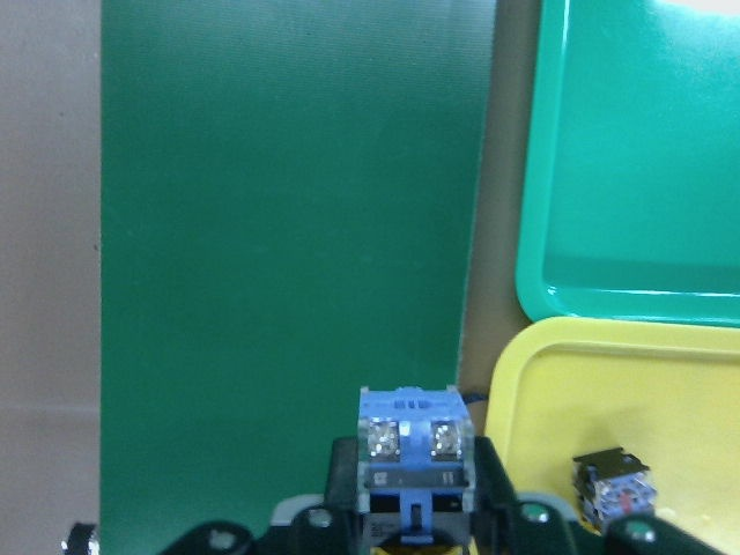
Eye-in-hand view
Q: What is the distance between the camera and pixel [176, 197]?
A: 8.2 in.
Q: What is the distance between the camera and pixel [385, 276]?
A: 8.8 in.
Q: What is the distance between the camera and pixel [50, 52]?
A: 10.3 in.
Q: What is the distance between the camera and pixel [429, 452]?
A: 5.3 in.
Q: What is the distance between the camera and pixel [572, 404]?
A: 12.5 in.
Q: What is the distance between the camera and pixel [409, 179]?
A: 8.6 in.
